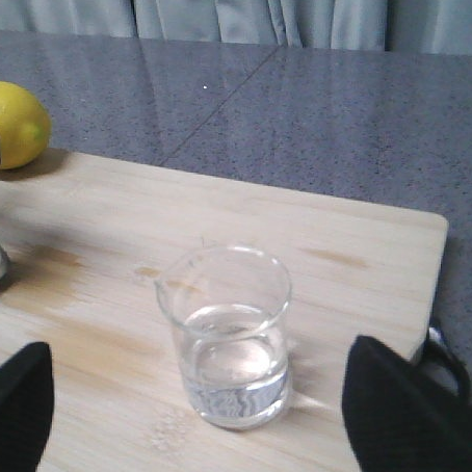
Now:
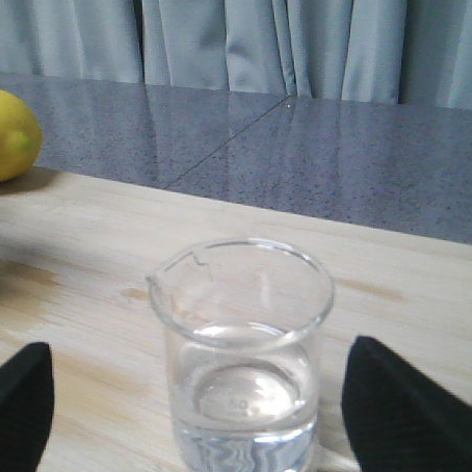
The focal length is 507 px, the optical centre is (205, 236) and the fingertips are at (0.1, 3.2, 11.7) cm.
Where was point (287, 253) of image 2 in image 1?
[260, 255]
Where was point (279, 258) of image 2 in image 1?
[253, 260]
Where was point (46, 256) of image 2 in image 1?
[69, 240]
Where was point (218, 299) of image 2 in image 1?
[209, 288]
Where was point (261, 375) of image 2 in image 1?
[245, 347]
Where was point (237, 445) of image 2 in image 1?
[229, 394]
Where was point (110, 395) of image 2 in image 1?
[134, 358]
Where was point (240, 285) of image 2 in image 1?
[225, 277]
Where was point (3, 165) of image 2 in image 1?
[20, 154]
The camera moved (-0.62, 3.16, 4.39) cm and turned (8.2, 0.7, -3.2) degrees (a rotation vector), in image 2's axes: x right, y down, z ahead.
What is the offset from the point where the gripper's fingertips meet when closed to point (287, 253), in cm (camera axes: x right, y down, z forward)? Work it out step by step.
Match in image 1: (260, 255)
Lens distortion: small
Corrected for the turn = (260, 255) rotated by (-8.2, -0.7, 3.2) degrees = (251, 331)
Shift in y = 331 − 253 = 78 px
Pixels from centre = 331 − 236 = 95 px
Depth = (focal length × move down − pixels from centre × move ahead) / shift = (507 × 3.16 − 95 × 4.39) / 78 = (1602.12 − 417.05) / 78 = 1185.07 / 78 = 15.2 cm
Right of the camera = (x − centre x) × depth / focal length = (287 − 205) × 15.2 / 507 = 2.5 cm
Down from the camera = (y − centre y) × depth / focal length = (253 − 236) × 15.2 / 507 = 0.5 cm
Offset = (right, down, depth) − fingertips = (2.5, 0.5, 15.2) − (0.1, 3.2, 11.7) = (2.4, -2.7, 3.5) cm
Between the fingers? no
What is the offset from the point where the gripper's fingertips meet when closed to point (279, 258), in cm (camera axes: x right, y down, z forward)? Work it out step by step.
Match in image 1: (253, 260)
Lens distortion: small
Corrected for the turn = (253, 260) rotated by (-8.2, -0.7, 3.2) degrees = (244, 336)
Shift in y = 336 − 258 = 78 px
Pixels from centre = 336 − 236 = 100 px
Depth = (focal length × move down − pixels from centre × move ahead) / shift = (507 × 3.16 − 100 × 4.39) / 78 = (1602.12 − 439) / 78 = 1163.12 / 78 = 14.9 cm
Right of the camera = (x − centre x) × depth / focal length = (279 − 205) × 14.9 / 507 = 2.2 cm
Down from the camera = (y − centre y) × depth / focal length = (258 − 236) × 14.9 / 507 = 0.6 cm
Offset = (right, down, depth) − fingertips = (2.2, 0.6, 14.9) − (0.1, 3.2, 11.7) = (2.1, -2.6, 3.2) cm
Between the fingers? no
